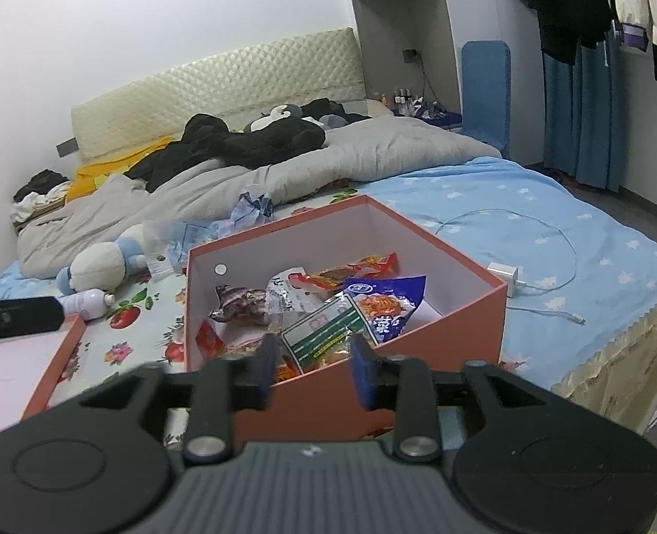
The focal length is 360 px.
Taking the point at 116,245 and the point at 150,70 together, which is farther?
the point at 150,70

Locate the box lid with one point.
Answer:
[10, 378]

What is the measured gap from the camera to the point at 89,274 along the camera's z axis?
625 mm

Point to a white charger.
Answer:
(506, 275)

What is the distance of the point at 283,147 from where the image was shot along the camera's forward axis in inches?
40.29

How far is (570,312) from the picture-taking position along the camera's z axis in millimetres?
418

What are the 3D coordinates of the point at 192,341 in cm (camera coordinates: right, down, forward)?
(-14.4, 8.1, 36.3)

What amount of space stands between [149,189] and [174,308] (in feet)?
2.256

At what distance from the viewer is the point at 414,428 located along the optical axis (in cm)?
6.4

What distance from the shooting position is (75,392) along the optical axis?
44.5cm

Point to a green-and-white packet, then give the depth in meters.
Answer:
(322, 332), 0.432 meters

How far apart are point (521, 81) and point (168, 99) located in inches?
84.72

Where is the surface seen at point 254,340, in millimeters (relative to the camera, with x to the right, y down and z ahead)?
(-105, 105, 505)

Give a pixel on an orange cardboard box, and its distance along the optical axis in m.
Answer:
[454, 315], 0.299 m

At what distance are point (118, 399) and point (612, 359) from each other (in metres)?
0.533

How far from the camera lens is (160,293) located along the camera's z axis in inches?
26.29

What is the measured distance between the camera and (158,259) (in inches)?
28.78

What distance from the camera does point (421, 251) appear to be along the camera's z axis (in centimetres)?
47.2

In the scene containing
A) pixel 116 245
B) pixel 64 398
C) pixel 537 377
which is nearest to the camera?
pixel 537 377

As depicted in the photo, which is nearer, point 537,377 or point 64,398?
point 537,377

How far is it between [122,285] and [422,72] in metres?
2.136
